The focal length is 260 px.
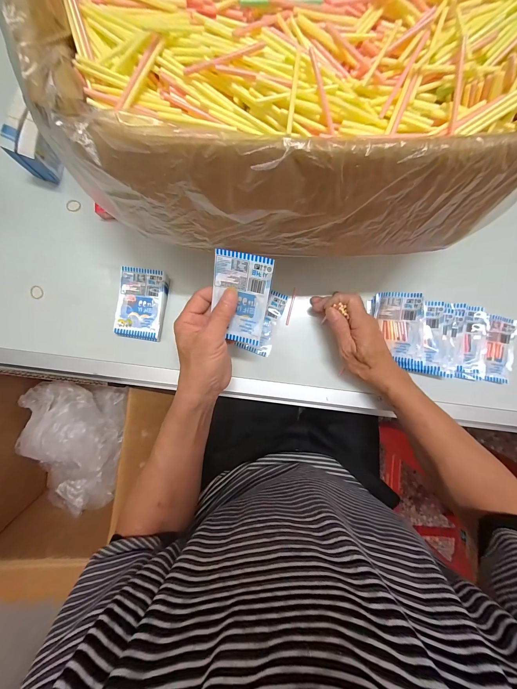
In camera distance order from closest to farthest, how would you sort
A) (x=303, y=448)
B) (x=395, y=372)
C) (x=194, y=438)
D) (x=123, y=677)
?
1. (x=123, y=677)
2. (x=194, y=438)
3. (x=395, y=372)
4. (x=303, y=448)

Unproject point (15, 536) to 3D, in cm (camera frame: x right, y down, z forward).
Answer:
(-54.1, 42.9, 57.4)

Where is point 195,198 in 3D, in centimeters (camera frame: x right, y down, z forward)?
(-5.5, -12.7, 22.5)

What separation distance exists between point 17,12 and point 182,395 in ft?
1.00

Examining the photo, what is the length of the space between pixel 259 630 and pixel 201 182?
0.32 metres

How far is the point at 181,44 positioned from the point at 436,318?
424 mm

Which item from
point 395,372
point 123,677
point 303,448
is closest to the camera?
point 123,677

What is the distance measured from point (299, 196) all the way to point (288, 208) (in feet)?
0.05

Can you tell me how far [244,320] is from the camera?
0.31 m

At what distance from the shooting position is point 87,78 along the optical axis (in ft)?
0.65

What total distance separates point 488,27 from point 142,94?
0.874 feet

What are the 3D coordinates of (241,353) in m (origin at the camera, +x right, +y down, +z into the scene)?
(-0.027, 0.014, 0.404)

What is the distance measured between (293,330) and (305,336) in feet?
0.08

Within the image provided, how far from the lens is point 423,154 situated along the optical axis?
189 millimetres

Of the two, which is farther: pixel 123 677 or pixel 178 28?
pixel 178 28

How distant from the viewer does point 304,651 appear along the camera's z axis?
0.15 meters

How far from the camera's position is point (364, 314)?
344mm

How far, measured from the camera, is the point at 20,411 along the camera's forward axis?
570 millimetres

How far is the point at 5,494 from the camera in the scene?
56.7 cm

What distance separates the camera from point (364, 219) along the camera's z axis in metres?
0.25

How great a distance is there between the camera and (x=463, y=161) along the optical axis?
0.635 ft

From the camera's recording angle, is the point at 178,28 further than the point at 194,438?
No
